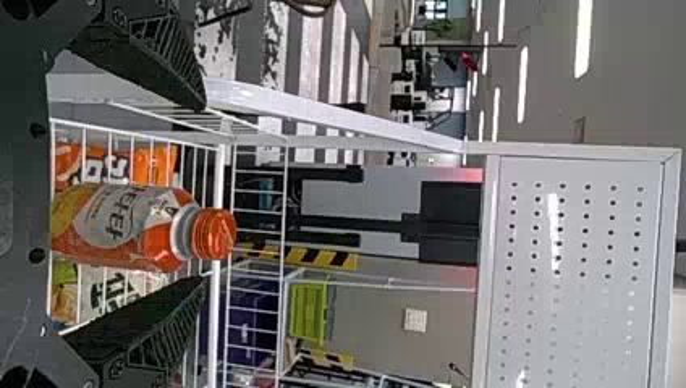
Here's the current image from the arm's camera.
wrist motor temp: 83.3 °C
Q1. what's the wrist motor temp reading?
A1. The wrist motor is reading 83.3 °C.

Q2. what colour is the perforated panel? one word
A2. White

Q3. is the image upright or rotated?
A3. It's rotated sideways, with the ceiling lights over on the right.

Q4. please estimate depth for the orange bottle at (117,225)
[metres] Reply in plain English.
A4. It's roughly 0.24 meters from the lens.

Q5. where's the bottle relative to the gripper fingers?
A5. between the two fingers

